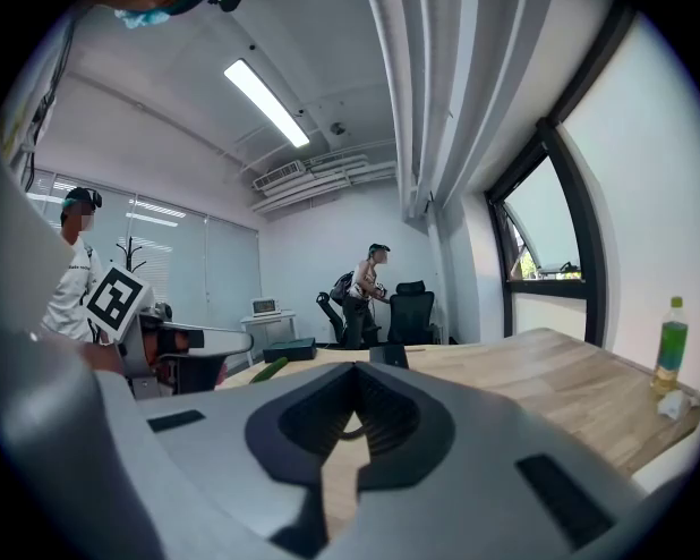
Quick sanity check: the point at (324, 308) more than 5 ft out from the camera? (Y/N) Y
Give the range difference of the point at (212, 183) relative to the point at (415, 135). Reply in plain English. Compared with the point at (415, 135), the point at (212, 183) is farther from the lens by 1.5 ft.
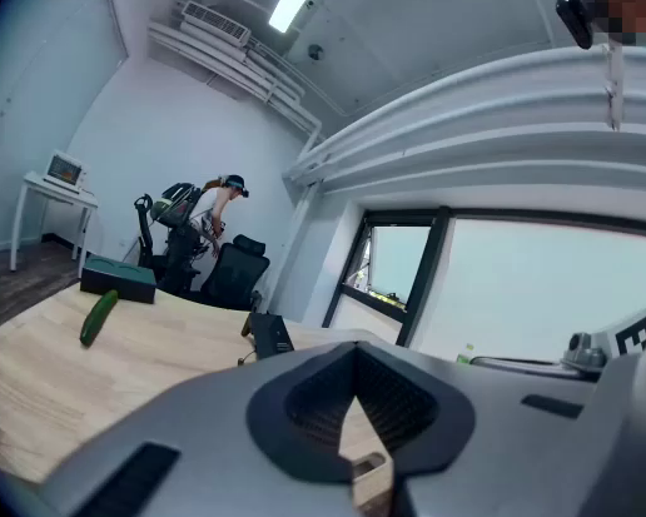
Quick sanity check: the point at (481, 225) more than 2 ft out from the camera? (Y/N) Y
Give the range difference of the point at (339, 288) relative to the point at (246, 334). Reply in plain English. Compared with the point at (246, 334), the point at (339, 288) is farther from the lens by 4.3 ft.
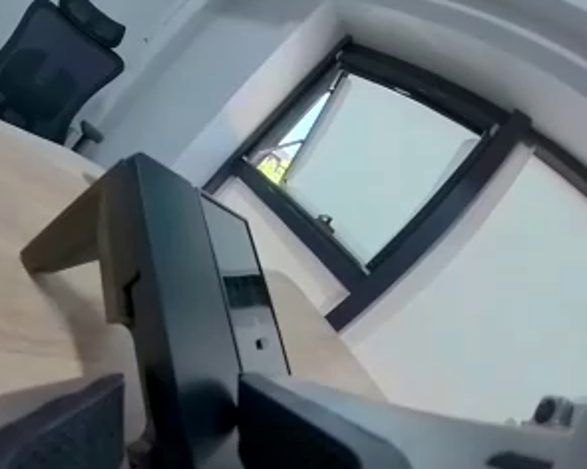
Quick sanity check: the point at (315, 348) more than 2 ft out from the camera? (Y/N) N
